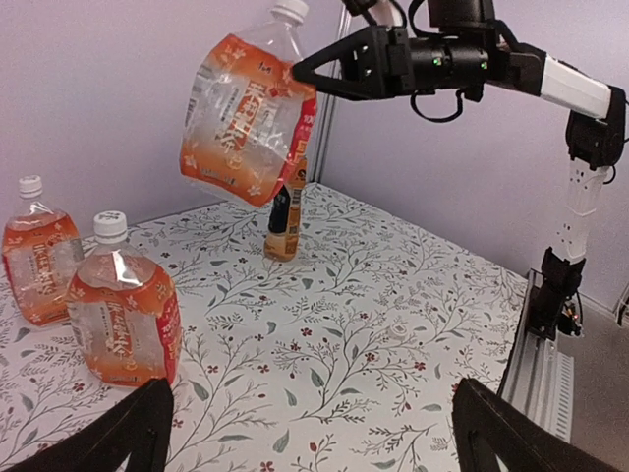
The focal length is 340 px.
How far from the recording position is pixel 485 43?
0.279 metres

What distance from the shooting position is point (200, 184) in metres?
0.311

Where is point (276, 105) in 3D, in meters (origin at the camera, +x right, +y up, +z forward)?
(-0.031, 0.112, 0.282)

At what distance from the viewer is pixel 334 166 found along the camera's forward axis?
1.095 m

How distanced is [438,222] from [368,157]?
0.962 ft

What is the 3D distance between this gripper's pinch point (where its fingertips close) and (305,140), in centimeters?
24.4

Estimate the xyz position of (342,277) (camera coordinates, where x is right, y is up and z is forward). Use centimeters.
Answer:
(5.7, -8.4, 60.3)

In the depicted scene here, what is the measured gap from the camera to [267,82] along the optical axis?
27.5 cm

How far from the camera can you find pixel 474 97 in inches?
12.71

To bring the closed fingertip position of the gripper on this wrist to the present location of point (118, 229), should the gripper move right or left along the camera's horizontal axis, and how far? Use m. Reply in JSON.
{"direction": "left", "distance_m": 0.162}

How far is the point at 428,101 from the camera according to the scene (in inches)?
32.99

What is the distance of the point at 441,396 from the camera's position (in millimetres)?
379

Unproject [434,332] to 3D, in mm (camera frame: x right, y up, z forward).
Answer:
(199, -163, 498)

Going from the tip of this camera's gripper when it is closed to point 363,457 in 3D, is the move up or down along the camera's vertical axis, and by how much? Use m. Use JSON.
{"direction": "down", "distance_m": 0.184}

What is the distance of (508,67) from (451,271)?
0.493 meters

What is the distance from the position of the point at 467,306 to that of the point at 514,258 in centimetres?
33.2

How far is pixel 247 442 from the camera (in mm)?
292

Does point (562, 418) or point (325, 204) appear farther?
point (325, 204)

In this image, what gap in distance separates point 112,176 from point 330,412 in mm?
572

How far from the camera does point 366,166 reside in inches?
40.12

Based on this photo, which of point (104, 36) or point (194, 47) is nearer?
point (104, 36)

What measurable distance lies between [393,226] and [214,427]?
67.5 cm

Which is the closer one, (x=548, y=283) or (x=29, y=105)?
(x=29, y=105)

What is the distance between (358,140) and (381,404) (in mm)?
821

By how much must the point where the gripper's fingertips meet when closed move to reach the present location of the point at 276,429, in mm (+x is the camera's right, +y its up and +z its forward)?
(-37, -158, 219)

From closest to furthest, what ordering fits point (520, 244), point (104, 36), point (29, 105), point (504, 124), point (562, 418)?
point (562, 418)
point (29, 105)
point (104, 36)
point (504, 124)
point (520, 244)

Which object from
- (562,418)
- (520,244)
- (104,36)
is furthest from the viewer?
(520,244)
